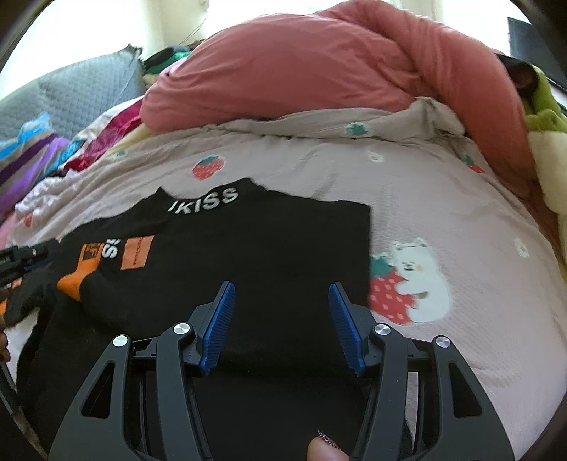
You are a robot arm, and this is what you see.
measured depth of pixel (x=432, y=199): 0.233m
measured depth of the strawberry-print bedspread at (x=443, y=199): 0.231m
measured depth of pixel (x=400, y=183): 0.263m
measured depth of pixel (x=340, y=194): 0.256m
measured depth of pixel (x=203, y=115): 0.415m
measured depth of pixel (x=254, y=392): 0.114m
